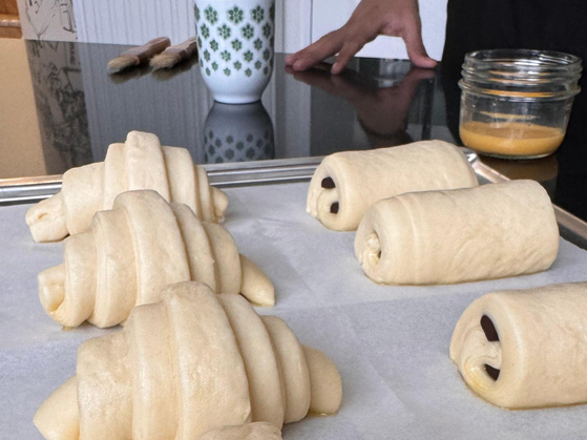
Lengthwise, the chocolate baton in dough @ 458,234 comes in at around 12.0 centimeters.
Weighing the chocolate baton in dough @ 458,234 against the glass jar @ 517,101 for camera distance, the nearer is the chocolate baton in dough.
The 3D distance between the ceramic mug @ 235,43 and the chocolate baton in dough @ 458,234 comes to 28.3 centimeters.
